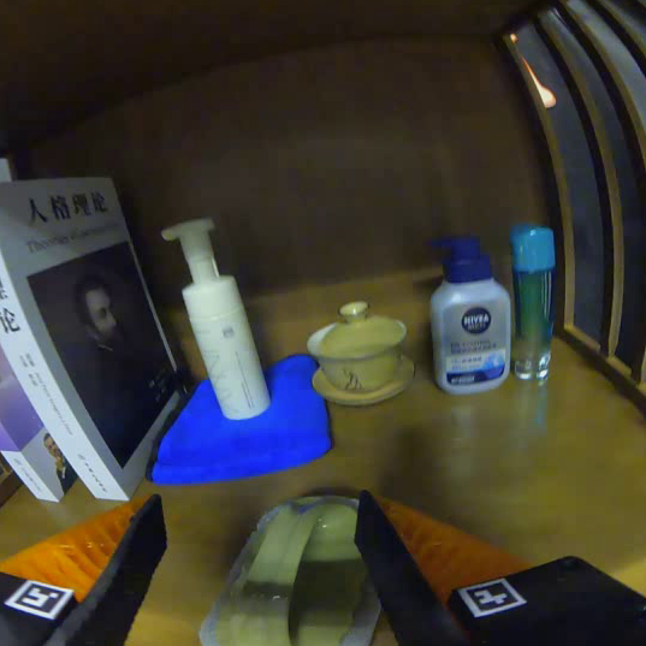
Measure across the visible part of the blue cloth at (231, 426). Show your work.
Physical size: about 13.1 cm
Edge pixels: (160, 444), (325, 403)
Size in pixels = sqrt((325 - 160)^2 + (444 - 403)^2) = 170 px
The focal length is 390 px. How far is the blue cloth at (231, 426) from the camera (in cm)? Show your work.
Depth = focal length * physical size / size in pixels = 390 * 13.1 / 170 = 30.1 cm
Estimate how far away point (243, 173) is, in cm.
33.4
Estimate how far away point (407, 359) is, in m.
0.333
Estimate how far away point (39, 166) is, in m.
0.355
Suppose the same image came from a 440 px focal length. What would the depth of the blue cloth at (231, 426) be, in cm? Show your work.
Depth = focal length * physical size / size in pixels = 440 * 13.1 / 170 = 33.9 cm
